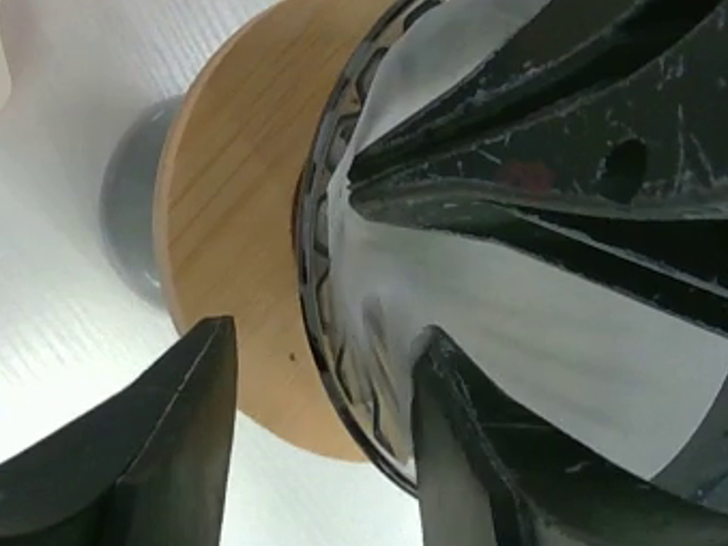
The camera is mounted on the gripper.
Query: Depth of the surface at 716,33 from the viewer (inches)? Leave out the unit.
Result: 3.2
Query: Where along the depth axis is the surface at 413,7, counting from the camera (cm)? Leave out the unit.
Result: 14.8
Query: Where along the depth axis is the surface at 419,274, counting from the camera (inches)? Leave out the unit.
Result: 6.3
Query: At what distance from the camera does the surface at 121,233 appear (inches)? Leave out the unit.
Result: 12.2
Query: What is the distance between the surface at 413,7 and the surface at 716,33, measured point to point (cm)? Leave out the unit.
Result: 7.6
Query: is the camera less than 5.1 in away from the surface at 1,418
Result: No.
